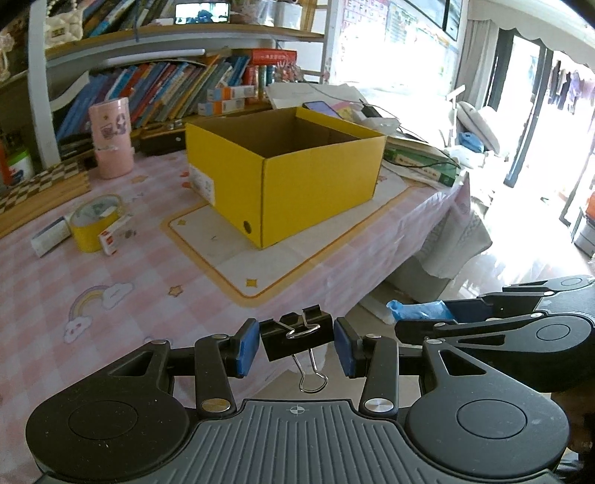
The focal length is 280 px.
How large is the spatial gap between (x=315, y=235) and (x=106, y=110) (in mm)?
469

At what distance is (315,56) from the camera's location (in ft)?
3.25

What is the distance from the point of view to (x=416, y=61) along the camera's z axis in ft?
5.96

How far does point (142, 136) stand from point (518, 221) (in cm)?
334.0

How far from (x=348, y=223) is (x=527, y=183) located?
177.34 inches

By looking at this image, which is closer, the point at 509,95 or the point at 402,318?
the point at 402,318

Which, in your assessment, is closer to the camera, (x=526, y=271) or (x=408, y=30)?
(x=408, y=30)

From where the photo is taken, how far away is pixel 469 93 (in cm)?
274.1

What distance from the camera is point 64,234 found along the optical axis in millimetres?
310

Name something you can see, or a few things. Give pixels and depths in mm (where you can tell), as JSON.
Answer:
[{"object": "pink cylinder container", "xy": [111, 138], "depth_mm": 425}, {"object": "checkered board", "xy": [39, 187]}, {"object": "shelf", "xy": [167, 86], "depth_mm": 620}, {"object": "black binder clip", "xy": [297, 335], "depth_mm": 133}, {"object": "yellow tape roll", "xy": [95, 222], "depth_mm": 302}]

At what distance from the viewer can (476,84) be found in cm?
262.3

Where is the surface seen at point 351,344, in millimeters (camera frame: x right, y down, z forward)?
(20, 33, 101)

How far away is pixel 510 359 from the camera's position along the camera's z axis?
0.09 metres

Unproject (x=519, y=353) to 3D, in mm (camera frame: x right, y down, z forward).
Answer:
(92, 41, 84)

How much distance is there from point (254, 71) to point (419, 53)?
192.9 cm

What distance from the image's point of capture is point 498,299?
0.540 ft

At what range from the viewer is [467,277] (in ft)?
5.15

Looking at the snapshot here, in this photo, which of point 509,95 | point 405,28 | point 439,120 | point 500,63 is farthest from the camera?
point 509,95
